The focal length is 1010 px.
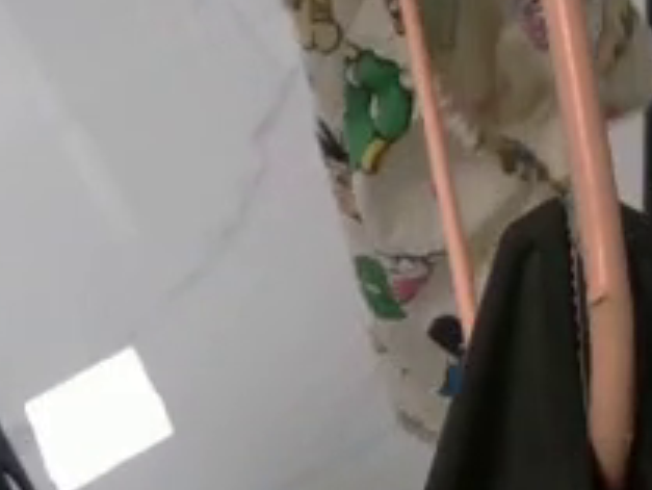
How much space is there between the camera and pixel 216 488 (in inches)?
48.46

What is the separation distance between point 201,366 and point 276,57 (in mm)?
524

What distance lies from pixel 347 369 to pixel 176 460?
23.3 cm

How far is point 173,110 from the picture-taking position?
1.594m

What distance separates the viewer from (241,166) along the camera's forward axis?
1491mm

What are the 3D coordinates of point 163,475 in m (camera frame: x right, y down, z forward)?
(-0.191, 0.278, 1.261)

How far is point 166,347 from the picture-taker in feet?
4.464

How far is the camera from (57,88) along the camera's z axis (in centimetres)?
169.4

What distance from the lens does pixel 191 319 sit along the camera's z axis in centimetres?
137.4

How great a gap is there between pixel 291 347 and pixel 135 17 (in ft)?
2.357

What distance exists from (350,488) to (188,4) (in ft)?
2.950

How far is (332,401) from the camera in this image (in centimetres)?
124.8

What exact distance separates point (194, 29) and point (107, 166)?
280mm

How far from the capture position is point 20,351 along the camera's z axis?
1426 millimetres

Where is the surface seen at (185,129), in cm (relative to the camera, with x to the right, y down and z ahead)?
(-20.4, -17.3, 156.6)

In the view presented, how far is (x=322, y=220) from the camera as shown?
140.4 centimetres

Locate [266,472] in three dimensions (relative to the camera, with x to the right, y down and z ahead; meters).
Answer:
(-0.068, 0.270, 1.224)
